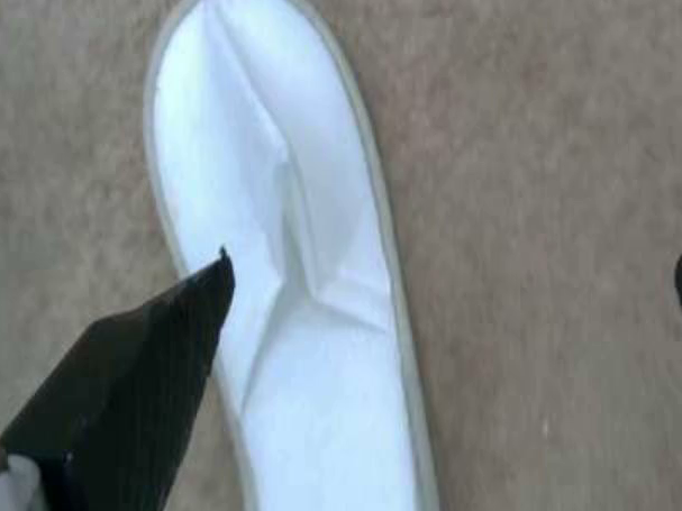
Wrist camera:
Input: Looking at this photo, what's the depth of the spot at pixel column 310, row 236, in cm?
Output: Approximately 24.5 cm.
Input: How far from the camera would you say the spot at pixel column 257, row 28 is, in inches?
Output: Estimated at 10.9 in.
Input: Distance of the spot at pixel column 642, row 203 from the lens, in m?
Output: Close to 0.238 m.
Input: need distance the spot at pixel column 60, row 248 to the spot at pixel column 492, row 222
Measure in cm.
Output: About 23.6 cm apart.
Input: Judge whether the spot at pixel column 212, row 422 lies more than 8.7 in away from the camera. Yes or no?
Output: yes
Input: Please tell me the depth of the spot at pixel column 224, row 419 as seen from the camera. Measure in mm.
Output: Roughly 275 mm from the viewpoint.
